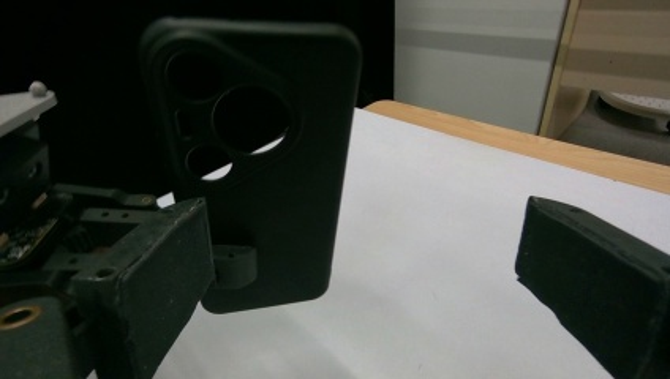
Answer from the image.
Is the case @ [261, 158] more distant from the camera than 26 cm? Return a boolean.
False
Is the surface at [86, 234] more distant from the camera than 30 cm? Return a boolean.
False
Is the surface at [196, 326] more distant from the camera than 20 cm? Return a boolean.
True
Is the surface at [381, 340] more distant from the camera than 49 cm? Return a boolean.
False
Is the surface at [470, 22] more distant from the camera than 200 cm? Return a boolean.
False
